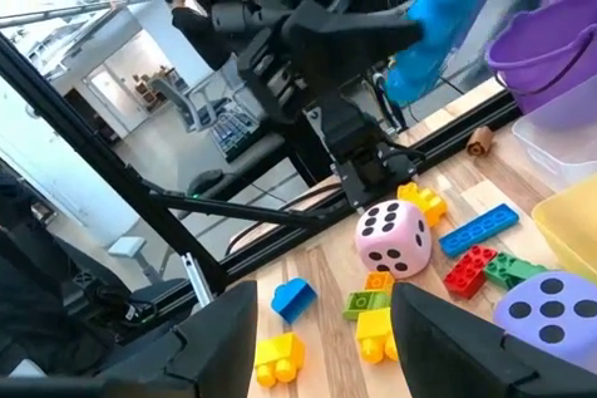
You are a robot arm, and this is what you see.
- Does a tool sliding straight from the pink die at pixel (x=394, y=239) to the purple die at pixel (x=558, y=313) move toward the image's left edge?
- No.
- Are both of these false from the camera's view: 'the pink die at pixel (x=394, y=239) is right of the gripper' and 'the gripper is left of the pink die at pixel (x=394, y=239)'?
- No.
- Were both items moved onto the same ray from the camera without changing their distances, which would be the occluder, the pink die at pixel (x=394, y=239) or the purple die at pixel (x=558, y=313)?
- The purple die.
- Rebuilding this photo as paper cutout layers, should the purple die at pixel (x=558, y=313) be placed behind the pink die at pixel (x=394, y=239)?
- No.
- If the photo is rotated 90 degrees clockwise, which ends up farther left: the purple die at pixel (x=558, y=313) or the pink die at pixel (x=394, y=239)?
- The purple die.
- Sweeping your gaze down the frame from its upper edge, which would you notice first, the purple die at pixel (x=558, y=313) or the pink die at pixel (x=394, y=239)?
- The pink die.
